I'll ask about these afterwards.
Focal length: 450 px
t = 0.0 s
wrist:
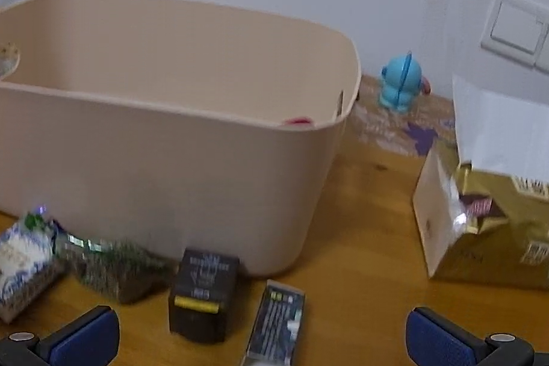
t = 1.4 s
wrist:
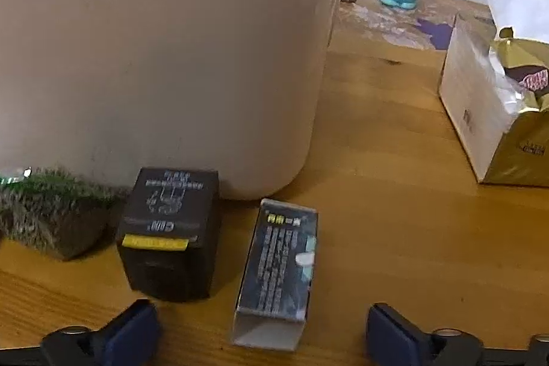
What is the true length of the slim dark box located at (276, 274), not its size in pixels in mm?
56
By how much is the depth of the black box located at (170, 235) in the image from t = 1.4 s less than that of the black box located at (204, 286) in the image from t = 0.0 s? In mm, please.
83
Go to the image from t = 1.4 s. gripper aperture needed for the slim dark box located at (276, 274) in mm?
24
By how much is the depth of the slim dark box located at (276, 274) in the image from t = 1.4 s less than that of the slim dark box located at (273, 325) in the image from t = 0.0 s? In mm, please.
80
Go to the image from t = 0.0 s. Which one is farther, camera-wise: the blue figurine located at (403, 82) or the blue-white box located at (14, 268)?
blue figurine
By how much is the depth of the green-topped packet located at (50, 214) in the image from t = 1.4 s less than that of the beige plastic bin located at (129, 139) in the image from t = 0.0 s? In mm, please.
55
